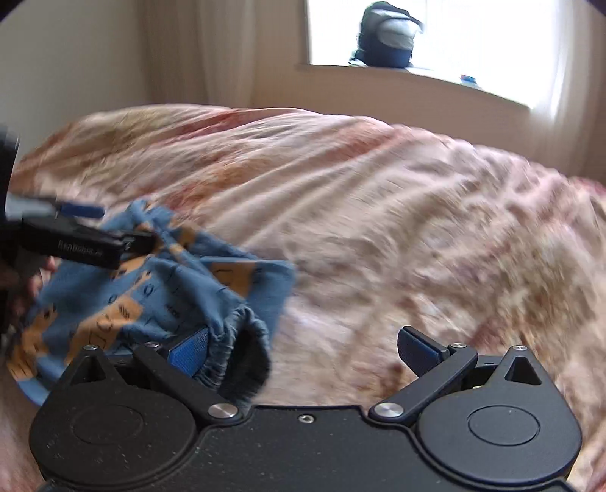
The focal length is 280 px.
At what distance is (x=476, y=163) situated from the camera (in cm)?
29.6

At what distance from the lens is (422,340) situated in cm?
11.1

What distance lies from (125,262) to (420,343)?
0.209m

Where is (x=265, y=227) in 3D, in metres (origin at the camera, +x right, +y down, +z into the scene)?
(-0.035, -0.029, 0.242)

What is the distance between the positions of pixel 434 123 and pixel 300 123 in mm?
1238

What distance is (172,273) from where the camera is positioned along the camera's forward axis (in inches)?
6.56

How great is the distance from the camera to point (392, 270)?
0.203 metres

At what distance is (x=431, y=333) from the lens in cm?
16.4

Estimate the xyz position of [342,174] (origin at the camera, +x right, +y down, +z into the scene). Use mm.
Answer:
(37, -89, 280)

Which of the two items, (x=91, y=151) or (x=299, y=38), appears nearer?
(x=91, y=151)

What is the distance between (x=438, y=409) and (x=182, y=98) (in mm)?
2234

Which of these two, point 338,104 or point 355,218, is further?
point 338,104

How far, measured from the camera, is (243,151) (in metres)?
0.331

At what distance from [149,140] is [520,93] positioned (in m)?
2.285

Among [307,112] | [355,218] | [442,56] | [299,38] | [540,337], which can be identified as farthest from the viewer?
[442,56]

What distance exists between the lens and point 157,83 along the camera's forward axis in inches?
64.29

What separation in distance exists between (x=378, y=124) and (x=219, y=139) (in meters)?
0.231

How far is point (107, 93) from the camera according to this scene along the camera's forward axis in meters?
1.431

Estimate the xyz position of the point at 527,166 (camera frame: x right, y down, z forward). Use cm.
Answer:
(31.6, -13.6, 29.6)

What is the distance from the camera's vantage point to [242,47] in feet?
4.218

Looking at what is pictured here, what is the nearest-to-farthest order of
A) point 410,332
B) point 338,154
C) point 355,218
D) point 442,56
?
1. point 410,332
2. point 355,218
3. point 338,154
4. point 442,56

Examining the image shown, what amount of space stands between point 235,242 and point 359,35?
5.541 ft
